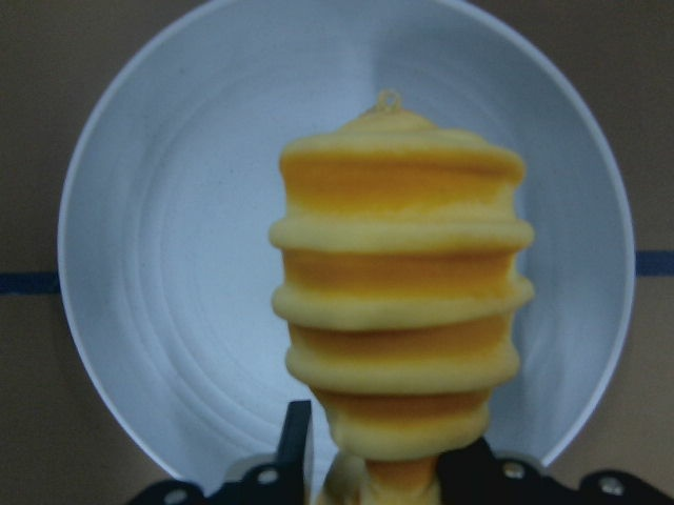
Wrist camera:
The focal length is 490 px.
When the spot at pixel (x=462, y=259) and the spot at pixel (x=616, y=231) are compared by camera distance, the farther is the spot at pixel (x=616, y=231).
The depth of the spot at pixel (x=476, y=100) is 6.8 inches.
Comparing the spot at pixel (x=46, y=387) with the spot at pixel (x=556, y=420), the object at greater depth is the spot at pixel (x=46, y=387).
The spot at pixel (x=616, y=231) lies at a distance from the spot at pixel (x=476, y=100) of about 2.5 inches.
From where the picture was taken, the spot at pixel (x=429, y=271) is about 4.7 inches away.
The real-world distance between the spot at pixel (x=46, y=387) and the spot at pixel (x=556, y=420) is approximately 8.6 inches.
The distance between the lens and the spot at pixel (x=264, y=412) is 8.2 inches.
